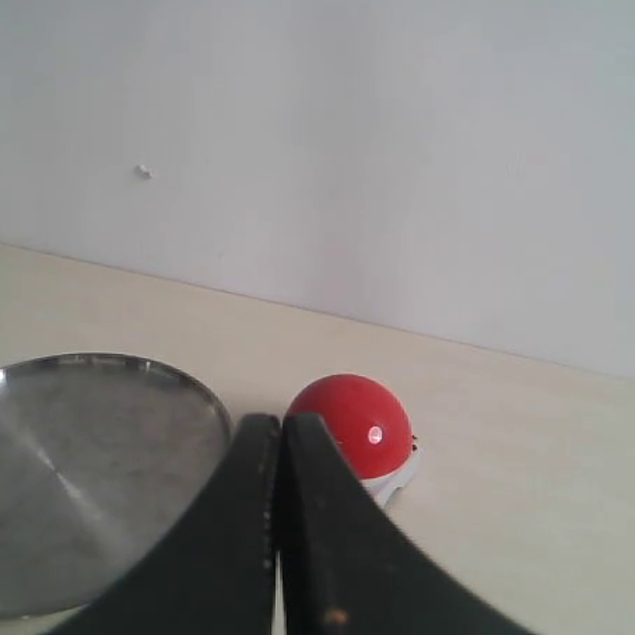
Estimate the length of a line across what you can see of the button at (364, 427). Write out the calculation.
Actual span ≈ 10.1 cm
Endpoints: (318, 380), (413, 476)
Apparent span = sqrt((413 - 318)^2 + (476 - 380)^2) = 135 px
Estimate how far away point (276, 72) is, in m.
0.616
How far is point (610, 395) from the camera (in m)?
0.606
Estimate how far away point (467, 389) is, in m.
0.611
